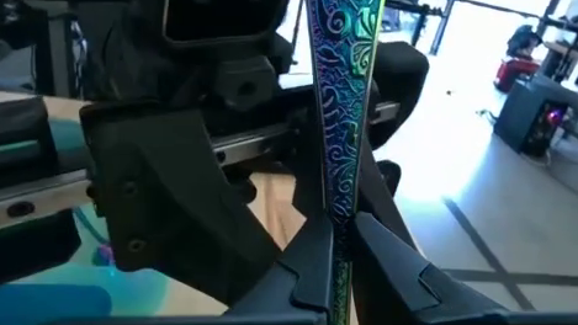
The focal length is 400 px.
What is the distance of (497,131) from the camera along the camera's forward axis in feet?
11.36

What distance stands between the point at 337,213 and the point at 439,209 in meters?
2.29

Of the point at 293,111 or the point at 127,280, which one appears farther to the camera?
the point at 127,280

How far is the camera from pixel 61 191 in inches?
4.97

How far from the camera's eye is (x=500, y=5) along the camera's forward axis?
4.47 metres

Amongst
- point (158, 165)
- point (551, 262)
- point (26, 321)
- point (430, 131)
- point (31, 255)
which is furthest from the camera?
point (430, 131)

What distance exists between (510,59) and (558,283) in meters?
3.64

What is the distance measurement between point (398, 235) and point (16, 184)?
0.381ft

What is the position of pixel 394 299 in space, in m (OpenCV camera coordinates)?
(0.018, 0.023, 0.066)

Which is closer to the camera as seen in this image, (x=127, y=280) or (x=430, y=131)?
(x=127, y=280)

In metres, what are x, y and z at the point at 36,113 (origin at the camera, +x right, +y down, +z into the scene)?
(-0.070, -0.013, 0.115)

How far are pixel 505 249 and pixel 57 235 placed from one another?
7.343 ft

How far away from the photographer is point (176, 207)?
11.7 centimetres

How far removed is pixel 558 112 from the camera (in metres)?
3.06

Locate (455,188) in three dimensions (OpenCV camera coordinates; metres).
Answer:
(1.041, 0.166, 2.455)

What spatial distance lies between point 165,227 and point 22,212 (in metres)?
0.04

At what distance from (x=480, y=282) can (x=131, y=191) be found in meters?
1.91

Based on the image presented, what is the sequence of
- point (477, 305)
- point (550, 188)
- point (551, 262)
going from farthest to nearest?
point (550, 188) → point (551, 262) → point (477, 305)

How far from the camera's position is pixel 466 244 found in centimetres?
196.3

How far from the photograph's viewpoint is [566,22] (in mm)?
3732

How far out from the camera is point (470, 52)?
475.6 centimetres

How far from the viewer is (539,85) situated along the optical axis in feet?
10.61

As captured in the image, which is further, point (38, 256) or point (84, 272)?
point (84, 272)
